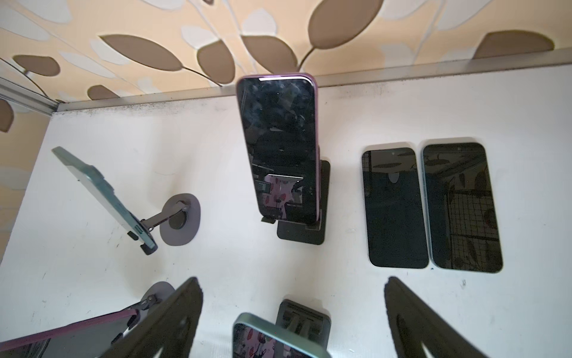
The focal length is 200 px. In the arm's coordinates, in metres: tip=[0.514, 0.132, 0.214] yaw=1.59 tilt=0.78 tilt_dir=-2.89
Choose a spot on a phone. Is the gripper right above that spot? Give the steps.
Phone: at (277, 100)
Spot straight below the gripper: (323, 253)
Offset right in the picture ~ -0.019 m
Offset up in the picture ~ 0.122 m
Picture right, in the arm's axes = (cos(yaw), sin(yaw)) = (cos(1.59), sin(1.59)) = (-0.019, 1.000)
Picture up, in the arm's axes = (-sin(yaw), cos(yaw)) = (-1.000, -0.019)
Move = offset right * picture right + offset up * picture up = -0.019 * (-0.019, 1.000) + 0.122 * (-1.000, -0.019) = (-0.122, -0.021) m
Target = tip + move = (0.514, 0.132) + (-0.122, -0.021) = (0.392, 0.111) m
Distance to move = sqrt((-0.122)**2 + (-0.021)**2) = 0.124 m
Lined up (within 0.02 m)? 0.124 >= 0.02, so no
